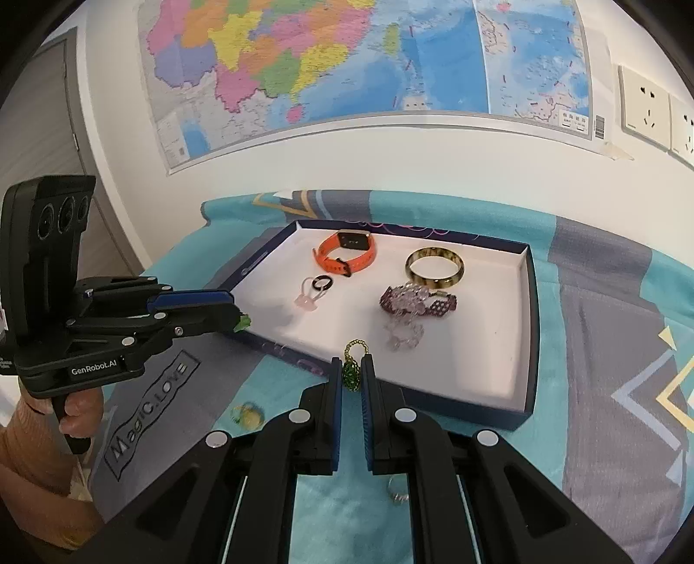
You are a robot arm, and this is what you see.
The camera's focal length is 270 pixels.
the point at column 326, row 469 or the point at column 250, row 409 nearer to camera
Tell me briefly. Going with the point at column 326, row 469.
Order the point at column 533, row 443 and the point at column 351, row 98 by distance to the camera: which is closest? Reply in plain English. The point at column 533, row 443, by the look of it.
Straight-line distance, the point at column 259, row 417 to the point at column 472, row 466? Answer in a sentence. That's roughly 0.159 m.
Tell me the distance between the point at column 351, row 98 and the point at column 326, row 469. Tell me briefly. Around 0.383 m.
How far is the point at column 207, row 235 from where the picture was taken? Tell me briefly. 0.474 m, roughly.
